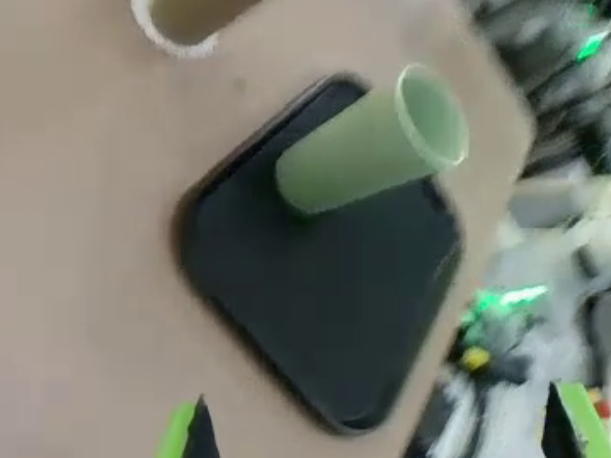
What's the camera depth reading for the point at (130, 348) in inches? Return JSON.
Answer: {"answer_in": 16.4}
Tell me the distance from the camera to the point at (188, 80). (in inches) Return JSON.
Answer: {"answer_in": 20.7}
i need the depth for the point at (572, 293)
(in inches) Return JSON.
Answer: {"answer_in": 37.4}
How far does the point at (431, 397) lie from the point of view of this shot in inches? Return JSON.
Answer: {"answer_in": 32.0}
What's the straight distance from the point at (431, 397) over to the point at (572, 293) in inches? Return JSON.
Answer: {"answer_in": 12.9}
Please give distance of the point at (361, 113) from the point at (188, 80). (in inches) Return JSON.
Answer: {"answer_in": 6.4}
Find the depth of the point at (230, 72). (in inches) Return JSON.
Answer: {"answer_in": 22.2}
Compute the depth of the point at (361, 113) in camera coordinates. (in inches) Return JSON.
Answer: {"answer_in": 18.5}
